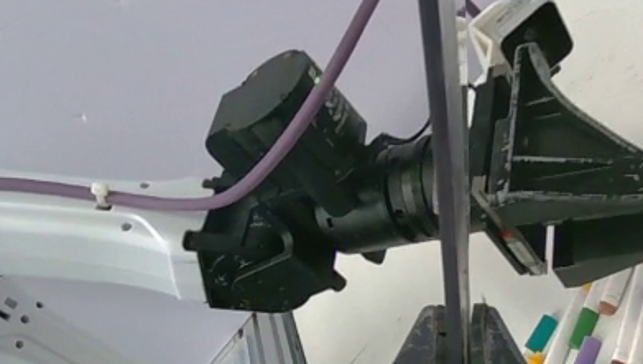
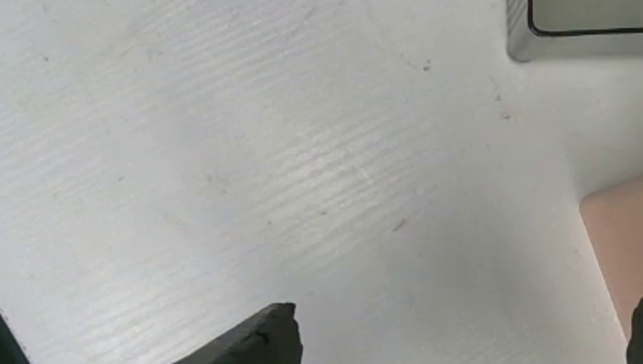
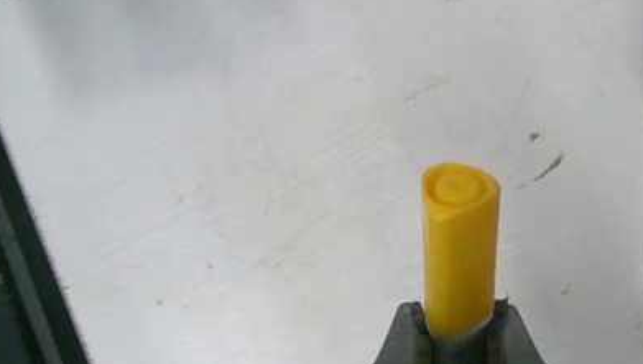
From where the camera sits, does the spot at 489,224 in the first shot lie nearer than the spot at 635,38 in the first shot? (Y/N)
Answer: Y
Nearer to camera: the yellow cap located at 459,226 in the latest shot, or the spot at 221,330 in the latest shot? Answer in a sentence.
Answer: It looks like the yellow cap located at 459,226 in the latest shot is nearer.
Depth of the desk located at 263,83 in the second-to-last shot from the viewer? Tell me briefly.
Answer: About 333 mm from the camera.
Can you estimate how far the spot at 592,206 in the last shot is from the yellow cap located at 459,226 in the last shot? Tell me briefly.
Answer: About 224 mm apart.
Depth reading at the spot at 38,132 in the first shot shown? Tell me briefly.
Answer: Approximately 838 mm.
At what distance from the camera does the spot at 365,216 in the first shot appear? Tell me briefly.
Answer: Roughly 393 mm from the viewpoint.
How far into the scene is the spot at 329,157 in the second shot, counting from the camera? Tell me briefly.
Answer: Looks like 328 mm.
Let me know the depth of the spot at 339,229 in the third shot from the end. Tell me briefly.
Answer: Looks like 404 mm.
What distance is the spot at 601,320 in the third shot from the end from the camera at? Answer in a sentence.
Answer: The camera is 490 mm from the spot at 601,320 in the third shot from the end.
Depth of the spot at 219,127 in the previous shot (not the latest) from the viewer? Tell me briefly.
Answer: 333 mm, roughly.
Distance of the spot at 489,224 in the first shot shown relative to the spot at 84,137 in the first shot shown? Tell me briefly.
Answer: Roughly 612 mm.
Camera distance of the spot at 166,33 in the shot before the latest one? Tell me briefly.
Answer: Estimated at 338 mm.
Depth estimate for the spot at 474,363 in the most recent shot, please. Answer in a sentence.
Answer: The camera is 116 mm from the spot at 474,363 in the most recent shot.
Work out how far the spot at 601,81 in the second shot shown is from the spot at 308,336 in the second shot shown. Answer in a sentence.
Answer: My estimate is 180 mm.
